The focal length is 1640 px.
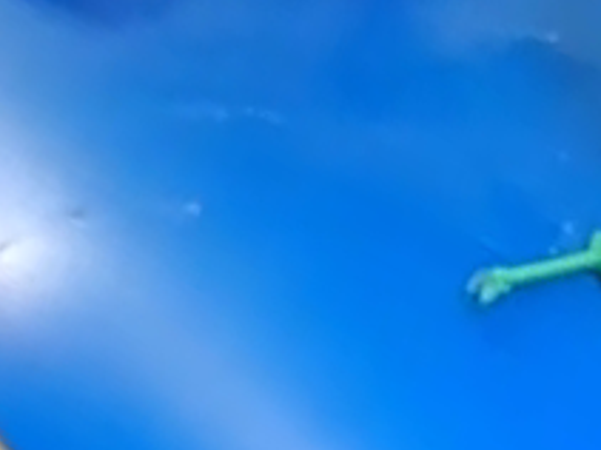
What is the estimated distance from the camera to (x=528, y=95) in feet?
1.375

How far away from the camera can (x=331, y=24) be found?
18.03 inches

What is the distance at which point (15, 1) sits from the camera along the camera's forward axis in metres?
0.481

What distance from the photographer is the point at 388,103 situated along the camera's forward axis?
0.423 metres

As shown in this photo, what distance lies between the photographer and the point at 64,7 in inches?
18.78

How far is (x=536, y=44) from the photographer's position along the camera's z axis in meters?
0.436

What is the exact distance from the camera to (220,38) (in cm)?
45.8

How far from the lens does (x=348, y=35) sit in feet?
1.483

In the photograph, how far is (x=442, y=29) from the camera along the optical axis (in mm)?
447
